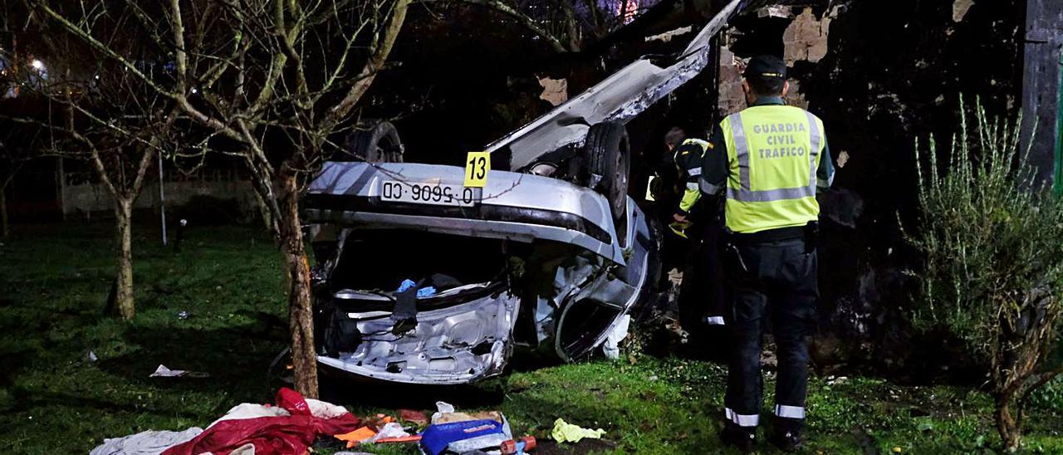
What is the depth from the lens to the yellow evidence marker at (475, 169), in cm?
495.3
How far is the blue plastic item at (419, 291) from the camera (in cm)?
555.1
